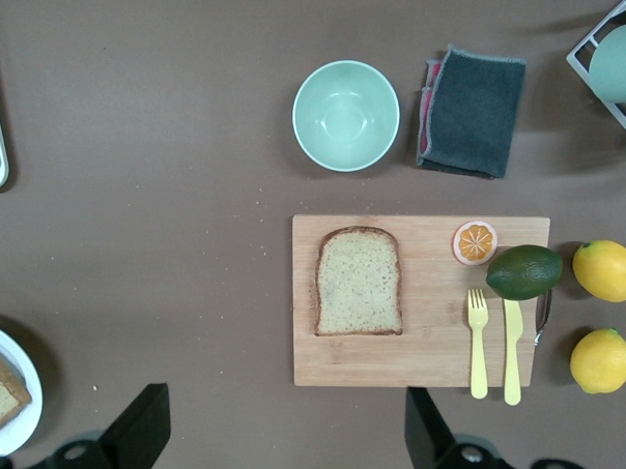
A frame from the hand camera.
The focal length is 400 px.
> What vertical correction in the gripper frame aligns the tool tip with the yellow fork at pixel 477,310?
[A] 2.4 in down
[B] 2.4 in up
[A]
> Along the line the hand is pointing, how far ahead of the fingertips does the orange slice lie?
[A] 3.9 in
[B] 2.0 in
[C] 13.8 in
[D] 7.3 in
[C]
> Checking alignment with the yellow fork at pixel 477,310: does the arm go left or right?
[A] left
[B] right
[B]
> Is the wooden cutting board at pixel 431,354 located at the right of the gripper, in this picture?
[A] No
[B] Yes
[B]
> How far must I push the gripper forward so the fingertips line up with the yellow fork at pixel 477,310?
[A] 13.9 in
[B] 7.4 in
[A]
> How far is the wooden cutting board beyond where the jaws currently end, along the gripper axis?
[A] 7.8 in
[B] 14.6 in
[B]
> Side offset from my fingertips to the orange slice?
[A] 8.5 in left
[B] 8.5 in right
[B]
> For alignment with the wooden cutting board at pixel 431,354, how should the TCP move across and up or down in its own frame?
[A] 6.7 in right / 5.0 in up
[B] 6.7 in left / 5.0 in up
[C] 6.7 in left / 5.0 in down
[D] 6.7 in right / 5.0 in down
[D]
